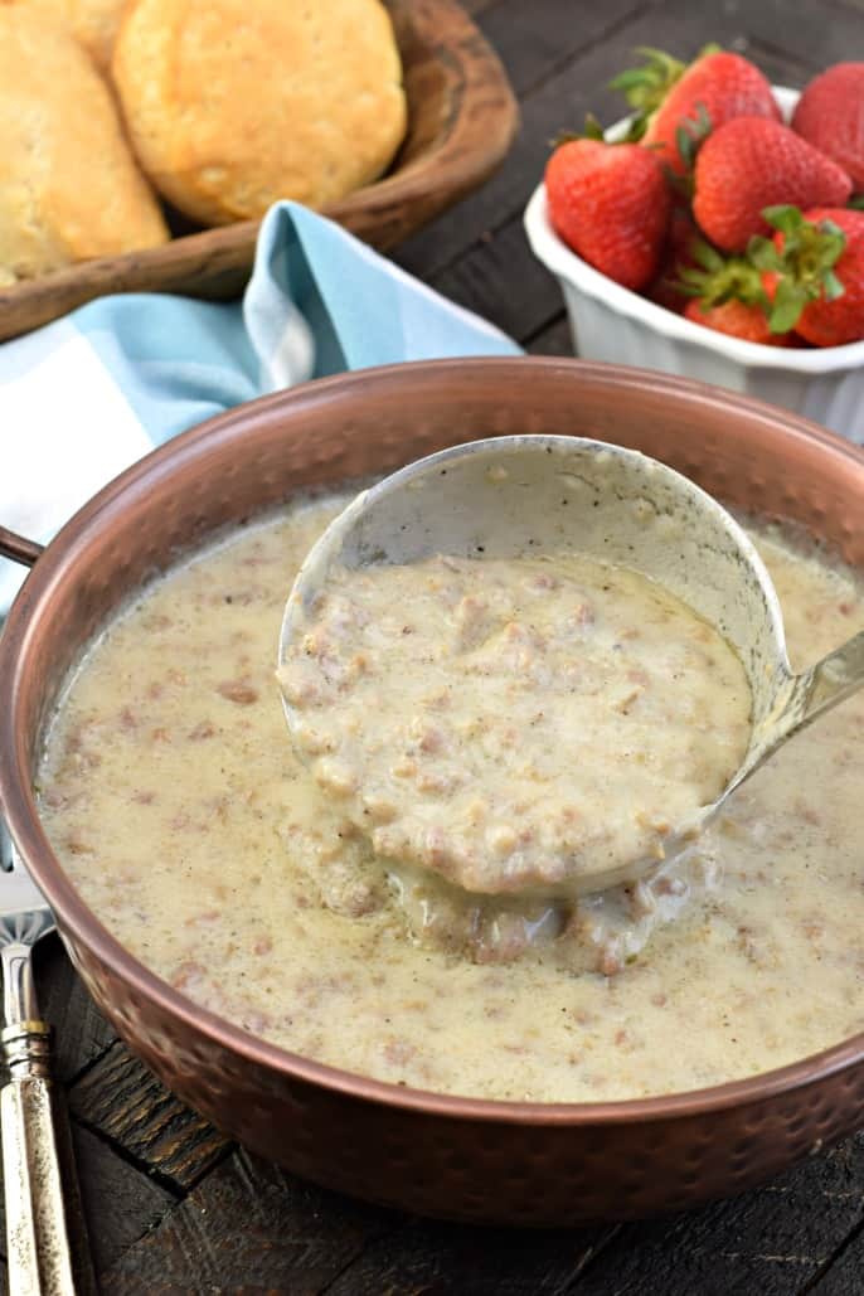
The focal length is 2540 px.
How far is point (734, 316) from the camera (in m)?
0.687
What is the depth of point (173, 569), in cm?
61.0
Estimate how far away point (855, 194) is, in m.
0.710
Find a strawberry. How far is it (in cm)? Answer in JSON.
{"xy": [692, 98], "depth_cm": 71.1}
